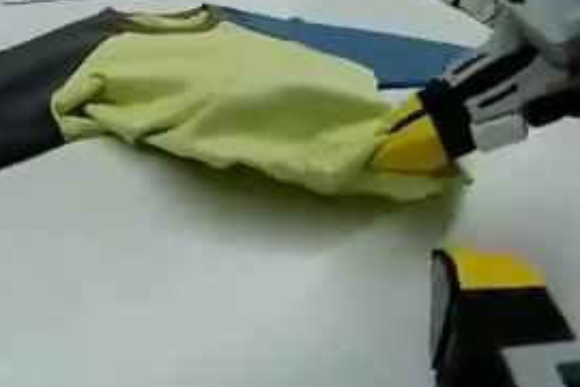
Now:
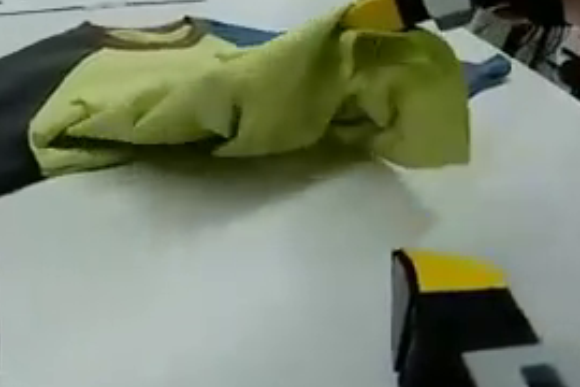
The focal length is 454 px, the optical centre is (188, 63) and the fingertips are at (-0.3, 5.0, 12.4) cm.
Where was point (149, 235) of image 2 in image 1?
[171, 210]
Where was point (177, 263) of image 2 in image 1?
[200, 242]
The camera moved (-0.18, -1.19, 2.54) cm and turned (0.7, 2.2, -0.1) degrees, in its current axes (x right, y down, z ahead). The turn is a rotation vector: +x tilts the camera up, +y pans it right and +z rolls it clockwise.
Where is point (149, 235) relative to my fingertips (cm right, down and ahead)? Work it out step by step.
Same point in image 1: (171, 210)
Lens distortion: too large to triangulate
Estimated depth ≈ 24.1 cm
Right of the camera ≈ -2.2 cm
Down from the camera ≈ 9.6 cm
From the fingertips = (right, down, depth) - fingertips = (-2.2, 9.6, 24.1) - (-0.3, 5.0, 12.4) = (-1.9, 4.6, 11.7) cm
Would the fingertips close on that exact spot? no
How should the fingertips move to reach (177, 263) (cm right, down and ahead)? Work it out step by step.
Same point in image 1: (200, 242)
Lens distortion: too large to triangulate
Estimated depth ≈ 22.5 cm
Right of the camera ≈ -0.6 cm
Down from the camera ≈ 10.6 cm
From the fingertips = (right, down, depth) - fingertips = (-0.6, 10.6, 22.5) - (-0.3, 5.0, 12.4) = (-0.3, 5.6, 10.1) cm
Would the fingertips close on that exact spot? no
